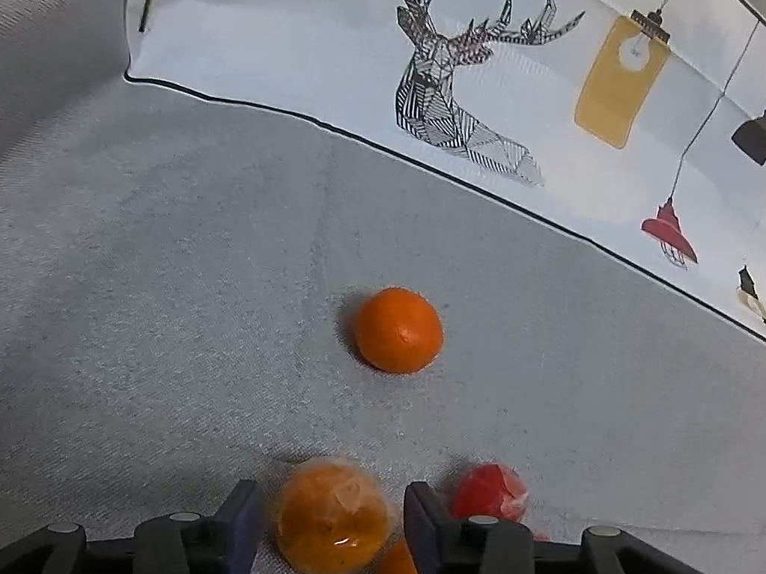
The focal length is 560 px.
- How wide does the hand have to open to take the plastic-wrapped orange (cm)?
- 3.9 cm
- Do you think the grey bedcover or the plastic-wrapped orange is closer to the camera?
- the plastic-wrapped orange
